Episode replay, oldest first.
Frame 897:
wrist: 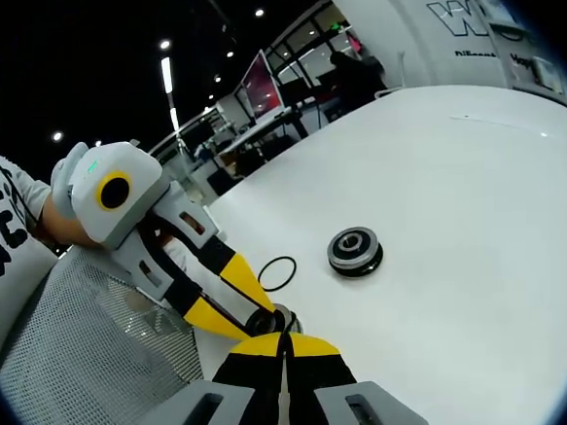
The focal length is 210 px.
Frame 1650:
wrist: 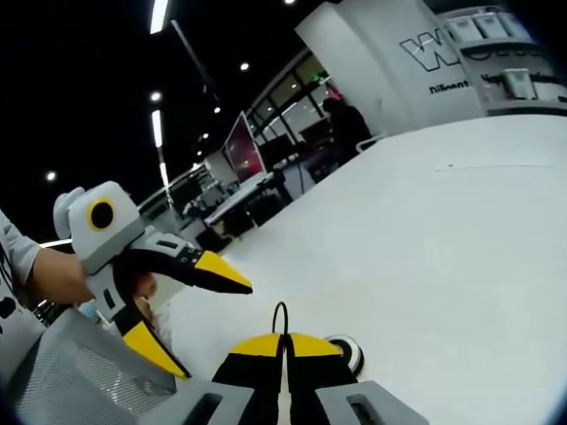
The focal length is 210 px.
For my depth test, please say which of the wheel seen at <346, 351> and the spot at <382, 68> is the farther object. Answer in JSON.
{"estimate": "spot at <382, 68>"}
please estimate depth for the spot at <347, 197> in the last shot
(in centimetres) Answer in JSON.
{"estimate_cm": 46.0}
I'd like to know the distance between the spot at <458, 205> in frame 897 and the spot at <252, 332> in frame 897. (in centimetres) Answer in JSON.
{"estimate_cm": 20.6}
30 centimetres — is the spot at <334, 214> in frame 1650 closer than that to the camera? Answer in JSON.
{"estimate": false}
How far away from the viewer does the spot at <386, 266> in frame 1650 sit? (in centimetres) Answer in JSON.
{"estimate_cm": 20.0}
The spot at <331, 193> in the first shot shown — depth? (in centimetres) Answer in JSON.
{"estimate_cm": 27.0}
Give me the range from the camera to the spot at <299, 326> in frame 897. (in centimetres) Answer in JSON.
{"estimate_cm": 12.6}
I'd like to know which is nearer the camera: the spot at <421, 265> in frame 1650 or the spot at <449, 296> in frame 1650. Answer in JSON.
{"estimate": "spot at <449, 296> in frame 1650"}
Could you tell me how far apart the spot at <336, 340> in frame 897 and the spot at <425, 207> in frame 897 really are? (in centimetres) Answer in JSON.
{"estimate_cm": 14.3}
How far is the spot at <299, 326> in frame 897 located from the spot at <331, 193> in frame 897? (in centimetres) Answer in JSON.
{"estimate_cm": 18.6}
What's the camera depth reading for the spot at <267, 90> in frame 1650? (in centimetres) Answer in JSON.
{"estimate_cm": 339.7}
